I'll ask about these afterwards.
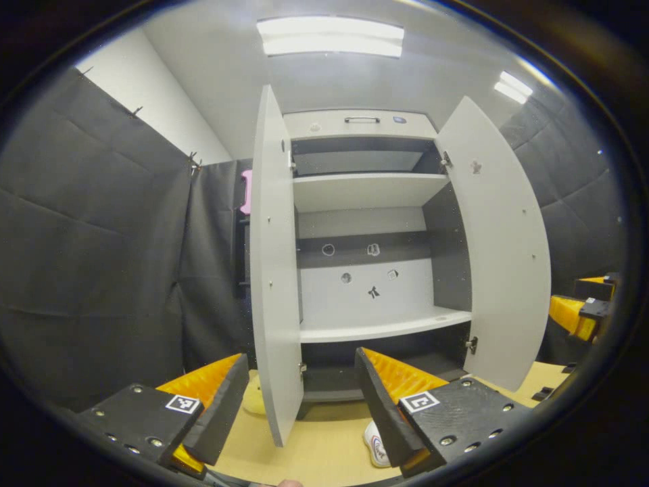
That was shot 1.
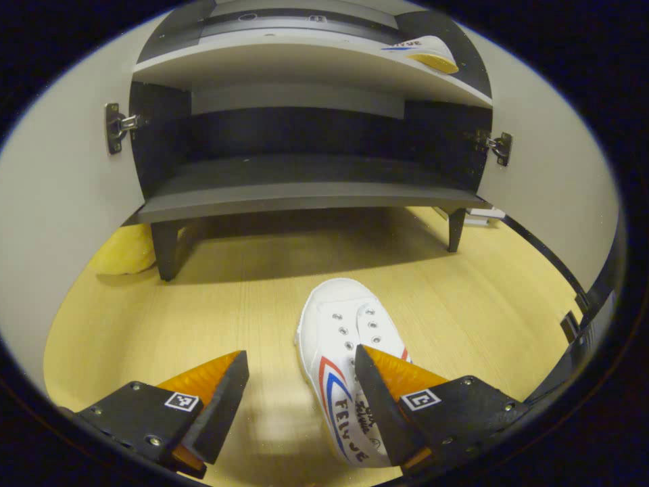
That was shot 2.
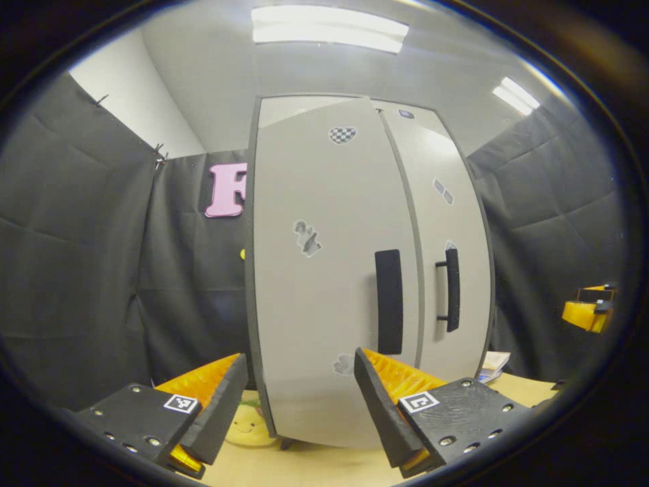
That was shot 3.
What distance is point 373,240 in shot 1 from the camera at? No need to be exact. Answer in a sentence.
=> Point 373,240 in shot 1 lies at roughly 68 cm from the camera.
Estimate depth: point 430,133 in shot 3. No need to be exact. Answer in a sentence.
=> Point 430,133 in shot 3 has a depth from the camera of 15 cm.
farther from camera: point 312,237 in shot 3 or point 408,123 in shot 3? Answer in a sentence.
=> Between point 312,237 in shot 3 and point 408,123 in shot 3, the one lying at greater depth is point 408,123 in shot 3.
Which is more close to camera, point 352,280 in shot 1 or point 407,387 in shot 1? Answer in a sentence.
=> In the comparison between point 352,280 in shot 1 and point 407,387 in shot 1, the closer to the camera is point 407,387 in shot 1.
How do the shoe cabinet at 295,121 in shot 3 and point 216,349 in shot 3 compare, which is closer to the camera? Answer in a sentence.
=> Between the shoe cabinet at 295,121 in shot 3 and point 216,349 in shot 3, the one that comes first in depth is the shoe cabinet at 295,121 in shot 3.
